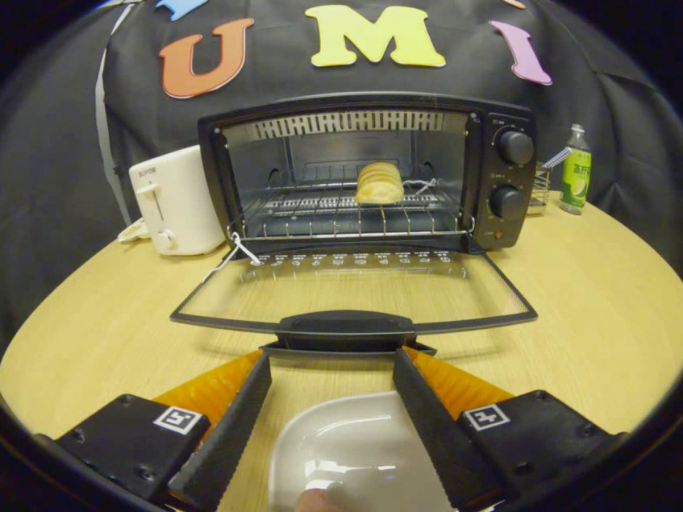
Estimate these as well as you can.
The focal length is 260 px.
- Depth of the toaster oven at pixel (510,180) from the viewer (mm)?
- 201mm
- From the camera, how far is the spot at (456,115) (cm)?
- 19.2cm
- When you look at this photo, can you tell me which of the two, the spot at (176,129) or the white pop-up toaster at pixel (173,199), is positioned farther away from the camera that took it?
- the spot at (176,129)
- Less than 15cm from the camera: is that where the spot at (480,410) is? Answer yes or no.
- yes
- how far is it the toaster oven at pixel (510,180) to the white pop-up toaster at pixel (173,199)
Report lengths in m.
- 0.353m
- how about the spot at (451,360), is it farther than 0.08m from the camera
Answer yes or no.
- yes
